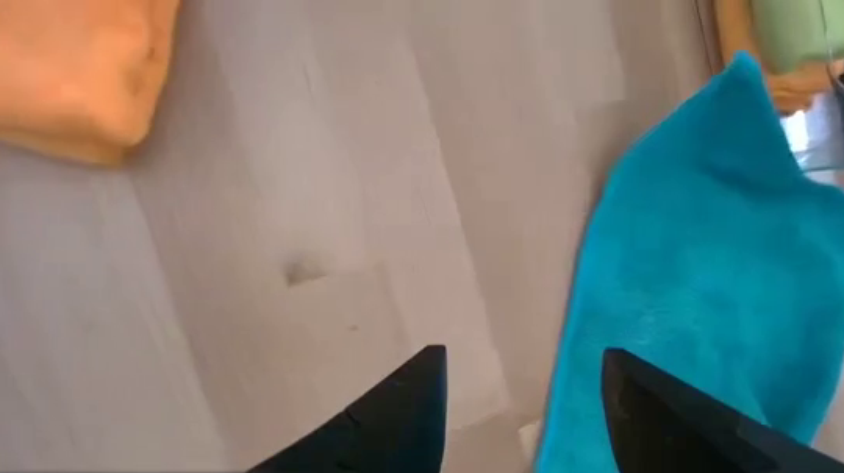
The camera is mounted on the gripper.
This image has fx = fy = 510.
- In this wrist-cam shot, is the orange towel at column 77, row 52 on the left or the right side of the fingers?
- It's left for the orange towel at column 77, row 52.
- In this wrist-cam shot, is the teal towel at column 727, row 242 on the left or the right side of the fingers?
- It's right for the teal towel at column 727, row 242.
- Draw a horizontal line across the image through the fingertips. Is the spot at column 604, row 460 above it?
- No.
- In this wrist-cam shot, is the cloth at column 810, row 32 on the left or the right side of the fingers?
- It's right for the cloth at column 810, row 32.
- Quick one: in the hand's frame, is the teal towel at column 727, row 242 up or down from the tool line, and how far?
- Go 4.4 cm down.
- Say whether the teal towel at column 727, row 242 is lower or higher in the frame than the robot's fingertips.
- In the frame, the teal towel at column 727, row 242 appears higher than the robot's fingertips.
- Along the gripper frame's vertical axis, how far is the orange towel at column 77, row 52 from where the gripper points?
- It's 6.9 cm up.
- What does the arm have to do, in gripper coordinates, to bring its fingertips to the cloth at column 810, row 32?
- Shift 19.0 cm right, 9.2 cm up and 25.3 cm forward.
